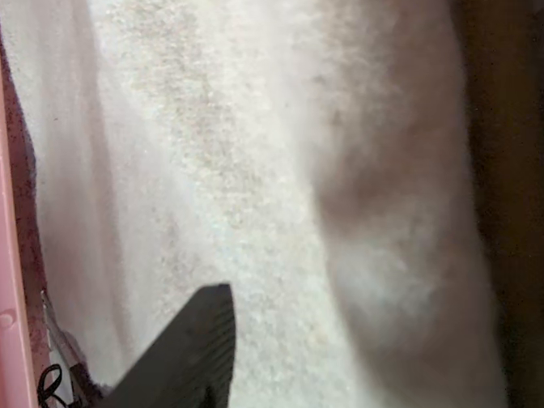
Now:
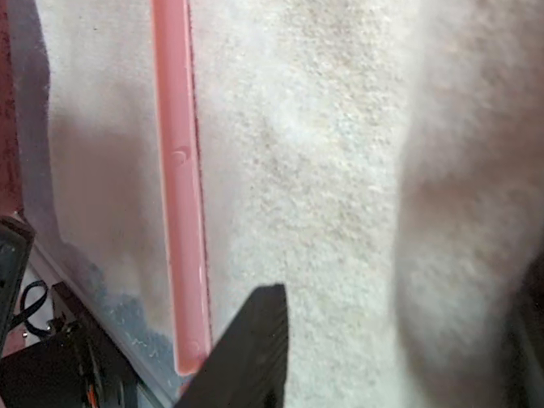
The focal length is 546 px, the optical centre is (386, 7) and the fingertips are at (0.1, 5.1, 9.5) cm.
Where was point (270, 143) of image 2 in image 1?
[174, 240]
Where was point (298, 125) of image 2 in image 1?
[188, 225]
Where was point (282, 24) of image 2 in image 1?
[157, 125]
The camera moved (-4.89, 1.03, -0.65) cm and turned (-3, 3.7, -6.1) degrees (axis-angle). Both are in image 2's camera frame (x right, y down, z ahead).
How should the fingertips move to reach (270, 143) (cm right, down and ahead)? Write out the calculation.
Same point in image 1: (174, 240)
Lens distortion: small
Corrected for the turn = (174, 240) rotated by (3, -3.7, 6.1) degrees = (115, 187)
Shift in x = 115 - 270 = -155 px
Pixels from centre = 115 - 386 = -271 px
Depth = (focal length * move right - pixels from centre * move ahead) / shift = (546 * (-4.89) - (-271) * (-0.65)) / (-155) = (-2669.94 - 176.15) / (-155) = -2846.09 / (-155) = 18.4 cm
Right of the camera: about -3.9 cm
Down from the camera: about 4.3 cm
From the fingertips = (right, down, depth) - fingertips = (-3.9, 4.3, 18.4) - (0.1, 5.1, 9.5) = (-4.0, -0.8, 8.9) cm
Between the fingers? no
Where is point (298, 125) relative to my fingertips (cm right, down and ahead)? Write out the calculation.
Same point in image 1: (188, 225)
Lens distortion: small
Corrected for the turn = (188, 225) rotated by (3, -3.7, 6.1) degrees = (130, 174)
Shift in x = 130 - 298 = -168 px
Pixels from centre = 130 - 386 = -256 px
Depth = (focal length * move right - pixels from centre * move ahead) / shift = (546 * (-4.89) - (-256) * (-0.65)) / (-168) = (-2669.94 - 166.4) / (-168) = -2836.34 / (-168) = 16.9 cm
Right of the camera: about -2.7 cm
Down from the camera: about 3.4 cm
From the fingertips = (right, down, depth) - fingertips = (-2.7, 3.4, 16.9) - (0.1, 5.1, 9.5) = (-2.8, -1.7, 7.4) cm
Between the fingers? no
